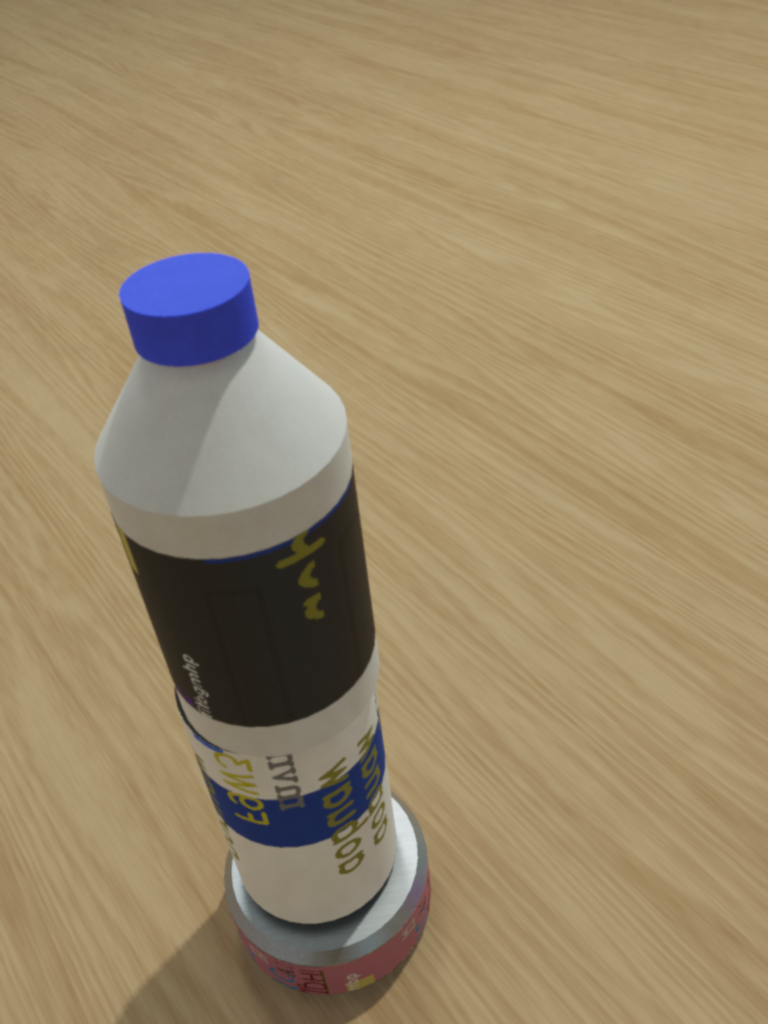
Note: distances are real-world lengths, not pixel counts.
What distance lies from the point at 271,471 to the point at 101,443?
4.8cm

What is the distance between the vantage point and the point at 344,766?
12.21 inches

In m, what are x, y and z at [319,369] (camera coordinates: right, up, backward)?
(-0.050, 0.111, -0.735)

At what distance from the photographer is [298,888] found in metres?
0.347

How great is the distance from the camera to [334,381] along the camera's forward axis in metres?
0.720

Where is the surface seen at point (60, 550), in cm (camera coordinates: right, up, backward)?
(-20.6, -2.4, -60.1)

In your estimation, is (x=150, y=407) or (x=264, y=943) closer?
(x=150, y=407)

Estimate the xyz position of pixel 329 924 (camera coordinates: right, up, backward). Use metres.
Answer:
(-0.021, -0.161, -0.369)

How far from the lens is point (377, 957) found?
14.55 inches

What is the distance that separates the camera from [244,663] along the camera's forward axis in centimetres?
25.6

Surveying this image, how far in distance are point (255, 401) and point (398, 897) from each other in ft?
0.782

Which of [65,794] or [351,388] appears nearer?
[65,794]

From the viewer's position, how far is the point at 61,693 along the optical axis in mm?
513

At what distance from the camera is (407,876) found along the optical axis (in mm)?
381

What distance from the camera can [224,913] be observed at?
413 mm

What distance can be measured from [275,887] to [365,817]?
4.7 cm

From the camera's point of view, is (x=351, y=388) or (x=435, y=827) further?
(x=351, y=388)

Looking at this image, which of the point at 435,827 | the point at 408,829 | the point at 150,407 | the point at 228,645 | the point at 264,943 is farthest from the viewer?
the point at 435,827

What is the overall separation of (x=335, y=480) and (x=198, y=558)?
39 mm

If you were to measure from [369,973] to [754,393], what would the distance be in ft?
1.557

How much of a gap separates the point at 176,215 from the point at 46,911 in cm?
74.2

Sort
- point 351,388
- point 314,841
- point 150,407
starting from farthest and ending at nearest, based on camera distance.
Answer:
point 351,388 > point 314,841 > point 150,407

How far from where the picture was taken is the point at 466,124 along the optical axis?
1104 mm
